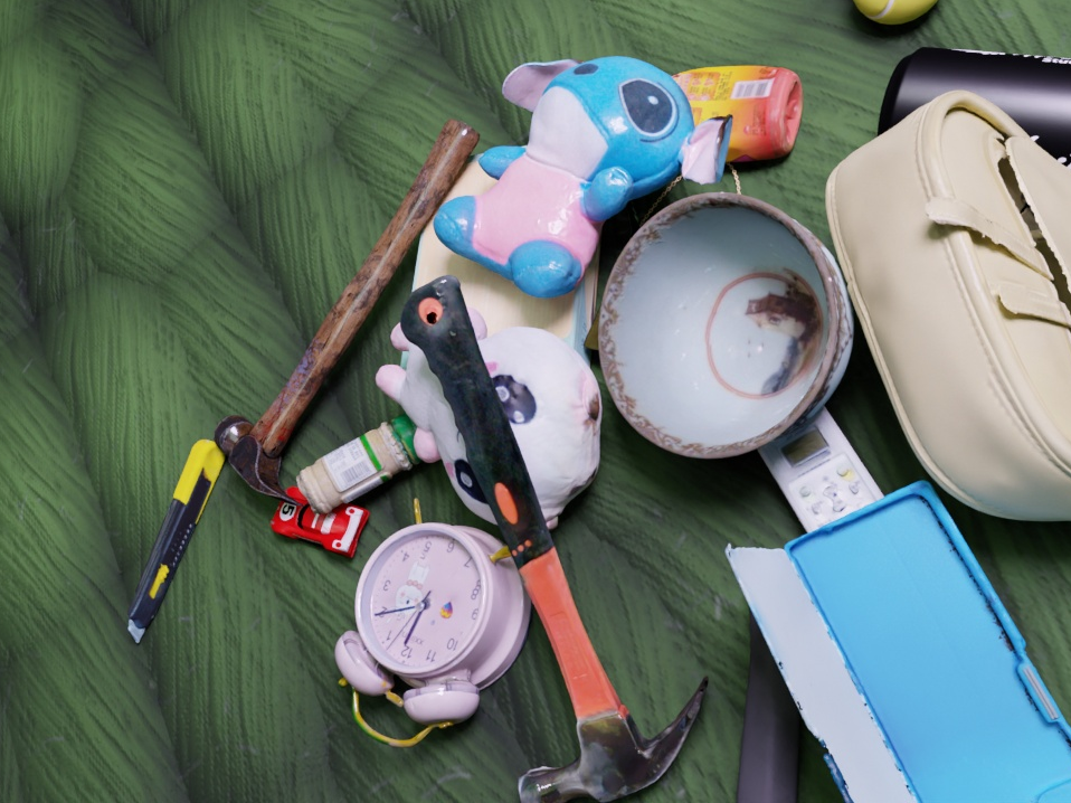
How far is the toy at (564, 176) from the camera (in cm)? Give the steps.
Edges: (647, 63), (528, 295)
Physical span ≈ 18.0 cm
Span in the image = √((647 - 528)² + (295 - 63)²) = 261 px
Focal length ≈ 1030 px
Depth = focal length · physical span / span in the image = 1030 · 18.0 / 261 = 71.0 cm
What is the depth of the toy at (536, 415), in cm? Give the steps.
Edges: (376, 384), (598, 385)
Physical span ≈ 15.2 cm
Span in the image = √((598 - 376)² + (385 - 384)²) = 222 px
Depth = focal length · physical span / span in the image = 1030 · 15.2 / 222 = 70.5 cm
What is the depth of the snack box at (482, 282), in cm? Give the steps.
Edges: (424, 230), (593, 321)
Physical span ≈ 14.8 cm
Span in the image = √((593 - 424)² + (321 - 230)²) = 192 px
Depth = focal length · physical span / span in the image = 1030 · 14.8 / 192 = 79.4 cm
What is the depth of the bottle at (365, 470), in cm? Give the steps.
Edges: (300, 493), (415, 429)
Physical span ≈ 9.8 cm
Span in the image = √((415 - 300)² + (493 - 429)²) = 132 px
Depth = focal length · physical span / span in the image = 1030 · 9.8 / 132 = 76.5 cm
